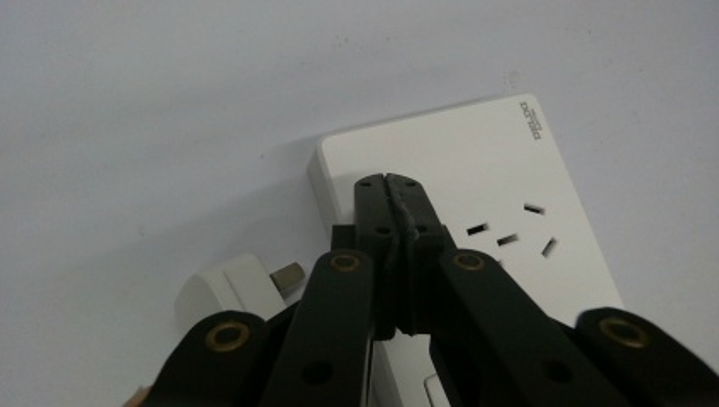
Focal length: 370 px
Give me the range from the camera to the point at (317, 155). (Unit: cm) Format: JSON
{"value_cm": 11.4}
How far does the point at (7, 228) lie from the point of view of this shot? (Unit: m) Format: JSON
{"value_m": 0.111}
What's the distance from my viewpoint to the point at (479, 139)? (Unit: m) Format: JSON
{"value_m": 0.125}
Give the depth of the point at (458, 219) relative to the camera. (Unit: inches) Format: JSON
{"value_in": 4.6}
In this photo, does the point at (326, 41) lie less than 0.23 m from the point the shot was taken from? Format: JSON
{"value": true}
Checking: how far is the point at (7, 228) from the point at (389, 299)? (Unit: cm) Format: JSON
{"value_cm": 11.8}
